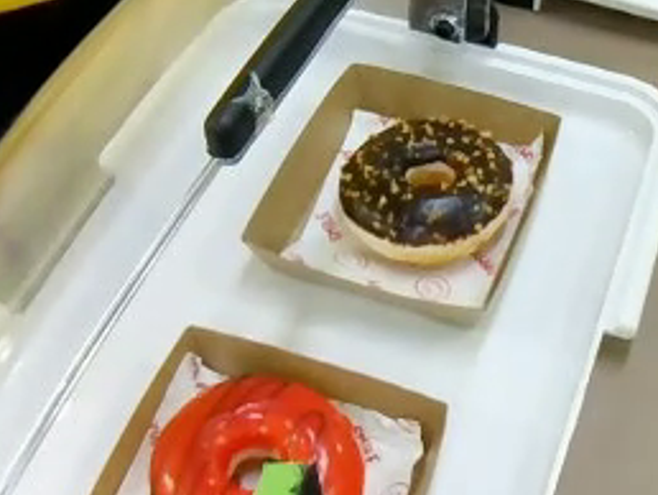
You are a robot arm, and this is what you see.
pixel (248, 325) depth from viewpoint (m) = 0.471
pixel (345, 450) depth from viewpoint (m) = 0.389
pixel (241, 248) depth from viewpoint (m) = 0.499
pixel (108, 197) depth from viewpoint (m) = 0.521
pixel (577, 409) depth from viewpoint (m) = 0.412
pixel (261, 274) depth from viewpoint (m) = 0.487
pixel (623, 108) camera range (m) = 0.527
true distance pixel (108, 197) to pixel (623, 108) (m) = 0.307
